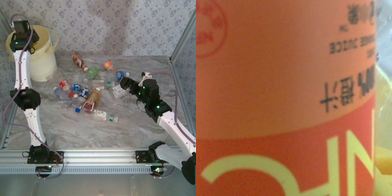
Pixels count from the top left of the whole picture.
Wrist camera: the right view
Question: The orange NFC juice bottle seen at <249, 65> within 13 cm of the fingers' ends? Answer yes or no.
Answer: yes

